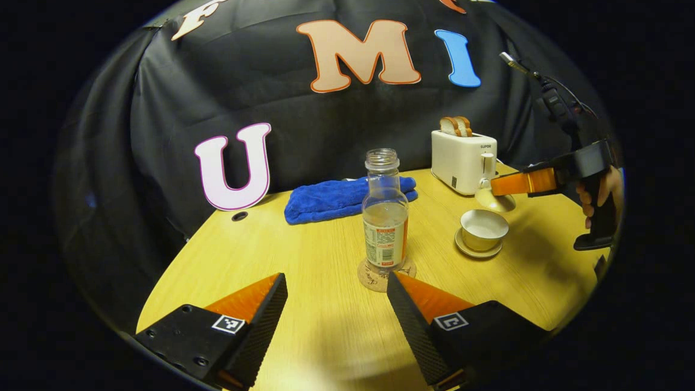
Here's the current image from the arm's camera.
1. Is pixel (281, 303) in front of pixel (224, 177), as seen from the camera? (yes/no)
yes
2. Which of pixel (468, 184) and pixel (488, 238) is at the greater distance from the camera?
pixel (468, 184)
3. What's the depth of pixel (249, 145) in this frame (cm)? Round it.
~51 centimetres
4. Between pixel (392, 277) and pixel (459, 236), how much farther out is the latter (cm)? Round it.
~15 centimetres
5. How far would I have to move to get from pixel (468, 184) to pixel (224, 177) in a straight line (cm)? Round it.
~71 centimetres
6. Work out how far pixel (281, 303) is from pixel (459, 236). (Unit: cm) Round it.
~30 centimetres
